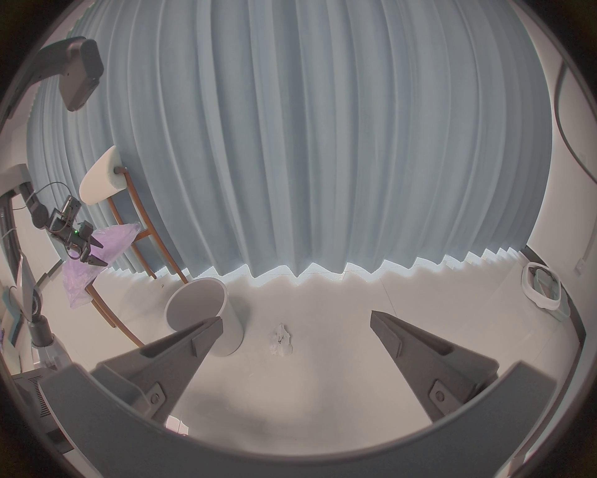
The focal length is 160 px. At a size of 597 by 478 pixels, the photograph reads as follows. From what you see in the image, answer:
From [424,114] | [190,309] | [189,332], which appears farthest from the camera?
[190,309]

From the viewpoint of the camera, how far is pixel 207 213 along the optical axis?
0.714 metres

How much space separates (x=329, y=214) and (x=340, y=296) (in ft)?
1.354

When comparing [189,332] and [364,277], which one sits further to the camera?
[364,277]

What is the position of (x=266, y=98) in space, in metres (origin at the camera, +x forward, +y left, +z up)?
(0.411, 0.100, 0.459)

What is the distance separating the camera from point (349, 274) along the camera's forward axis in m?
0.899

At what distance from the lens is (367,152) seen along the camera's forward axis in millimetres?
488

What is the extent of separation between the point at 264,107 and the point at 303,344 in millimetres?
886

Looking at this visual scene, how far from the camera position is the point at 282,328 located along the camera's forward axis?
605 mm

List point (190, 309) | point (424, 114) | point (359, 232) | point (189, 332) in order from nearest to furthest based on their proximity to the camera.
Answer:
point (189, 332), point (424, 114), point (190, 309), point (359, 232)

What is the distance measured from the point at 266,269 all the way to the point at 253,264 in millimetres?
99

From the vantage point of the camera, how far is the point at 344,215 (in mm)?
641

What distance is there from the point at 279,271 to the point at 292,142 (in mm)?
715

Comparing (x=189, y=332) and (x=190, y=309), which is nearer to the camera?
(x=189, y=332)

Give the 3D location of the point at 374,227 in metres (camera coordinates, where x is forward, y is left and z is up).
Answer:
(0.716, -0.366, 0.058)

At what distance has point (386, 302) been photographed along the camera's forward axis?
70.4cm

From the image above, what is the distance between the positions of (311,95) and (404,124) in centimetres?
33.7

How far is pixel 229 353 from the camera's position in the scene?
0.525m

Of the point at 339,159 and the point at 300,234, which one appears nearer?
the point at 339,159

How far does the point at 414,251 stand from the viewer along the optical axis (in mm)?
762

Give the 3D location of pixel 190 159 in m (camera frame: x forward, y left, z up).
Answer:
(0.559, 0.454, 0.341)

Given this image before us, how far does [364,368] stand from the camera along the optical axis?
0.464 m

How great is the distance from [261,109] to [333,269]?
799mm
